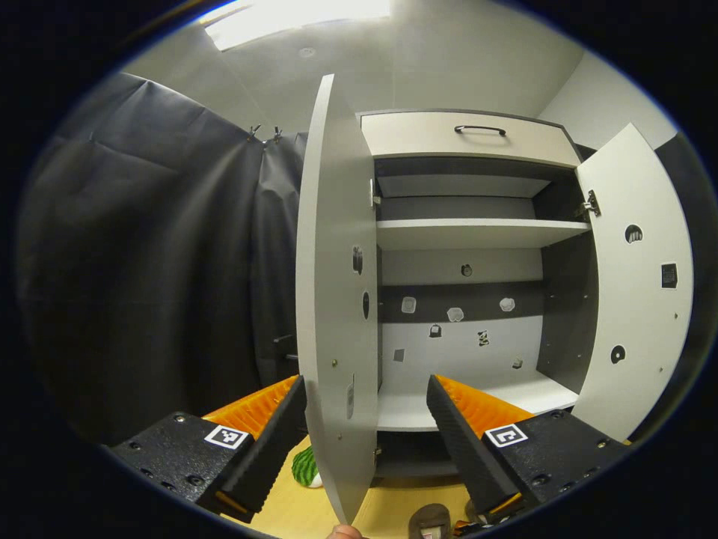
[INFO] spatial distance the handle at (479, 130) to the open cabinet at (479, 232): 244 mm
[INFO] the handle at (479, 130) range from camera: 359 mm
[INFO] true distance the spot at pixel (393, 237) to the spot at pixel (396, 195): 229 mm
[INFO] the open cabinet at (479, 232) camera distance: 439 mm
